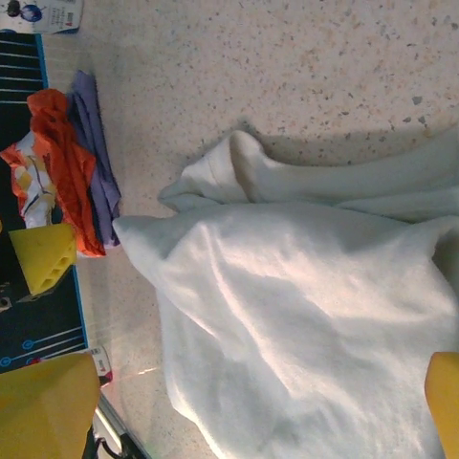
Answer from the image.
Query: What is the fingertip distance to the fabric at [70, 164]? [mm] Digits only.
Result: 411
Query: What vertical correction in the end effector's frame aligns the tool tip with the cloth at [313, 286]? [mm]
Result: 24 down
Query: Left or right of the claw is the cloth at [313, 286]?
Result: right
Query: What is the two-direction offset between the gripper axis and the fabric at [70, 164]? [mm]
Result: 215 to the left and 46 down
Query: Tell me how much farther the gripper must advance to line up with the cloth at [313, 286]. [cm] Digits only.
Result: 7
